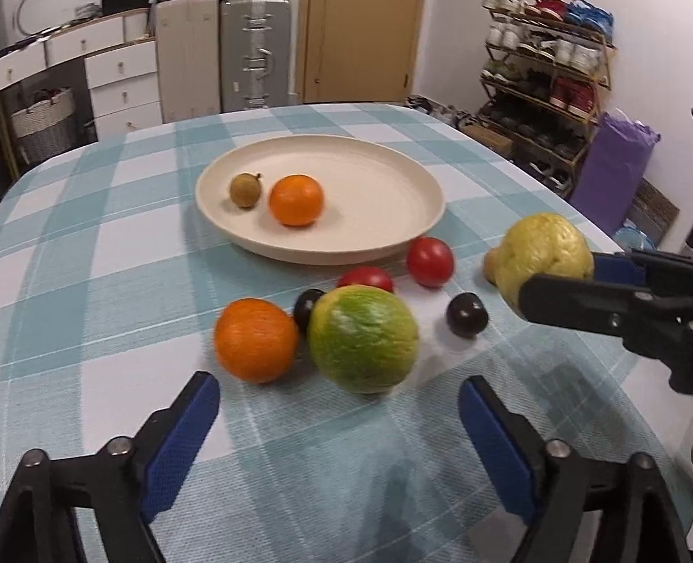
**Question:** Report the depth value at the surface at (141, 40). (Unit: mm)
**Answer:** 1104 millimeters

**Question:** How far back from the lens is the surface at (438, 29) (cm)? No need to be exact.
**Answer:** 223 centimeters

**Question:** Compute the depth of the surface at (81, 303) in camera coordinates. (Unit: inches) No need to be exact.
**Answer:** 7 inches

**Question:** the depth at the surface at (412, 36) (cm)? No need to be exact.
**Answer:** 233 centimeters

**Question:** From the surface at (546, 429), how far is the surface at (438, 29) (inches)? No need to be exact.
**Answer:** 123 inches

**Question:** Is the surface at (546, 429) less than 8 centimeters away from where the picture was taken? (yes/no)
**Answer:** No

